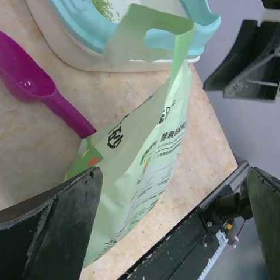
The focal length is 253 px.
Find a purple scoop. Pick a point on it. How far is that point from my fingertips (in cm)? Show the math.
Where the fingertips would meet: at (173, 172), depth ≈ 14.9 cm
Purple scoop: at (21, 76), depth ≈ 37.6 cm
Ahead = object depth − fingertip depth = 37.6 − 14.9 = 22.7 cm
Right of the fingertips ≈ -22.8 cm
Down from the fingertips ≈ -11.5 cm
Distance = √(ahead² + right² + down²) = √(22.7² + (-22.8)² + (-11.5)²) = 34.2 cm
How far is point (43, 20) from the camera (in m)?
0.420
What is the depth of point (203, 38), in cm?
63.0
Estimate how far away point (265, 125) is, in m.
0.883
